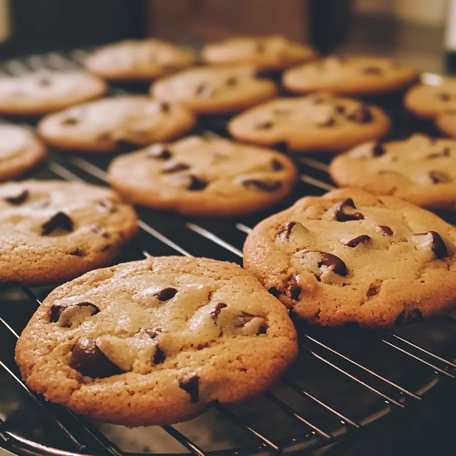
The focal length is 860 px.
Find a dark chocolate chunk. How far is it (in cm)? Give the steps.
Location: (91, 360)
Endpoints: (71, 348), (116, 375)
Size in the image = sqrt((116 - 71)**2 + (375 - 348)**2) = 52 px
Real size ~ 1.4 cm
Distance from the camera = focal length * real size / size in the image = 860 * 1.4 / 52 = 23.2 cm
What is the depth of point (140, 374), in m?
0.236
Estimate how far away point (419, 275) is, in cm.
26.7
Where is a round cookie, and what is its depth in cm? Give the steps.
Location: (155, 340)
Endpoints: (16, 354), (294, 329)
Size in the image = sqrt((294 - 16)**2 + (354 - 329)**2) = 279 px
Real size ~ 8.0 cm
Distance from the camera = focal length * real size / size in the image = 860 * 8.0 / 279 = 24.7 cm
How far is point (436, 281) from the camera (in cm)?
26.3
